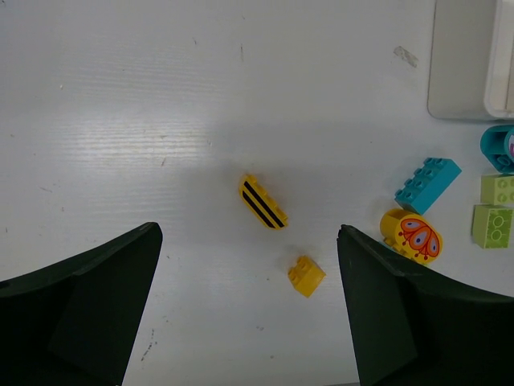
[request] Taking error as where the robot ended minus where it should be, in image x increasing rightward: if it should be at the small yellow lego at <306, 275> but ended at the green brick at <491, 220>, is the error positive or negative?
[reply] positive
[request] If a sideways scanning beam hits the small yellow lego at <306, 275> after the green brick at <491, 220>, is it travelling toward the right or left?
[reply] left
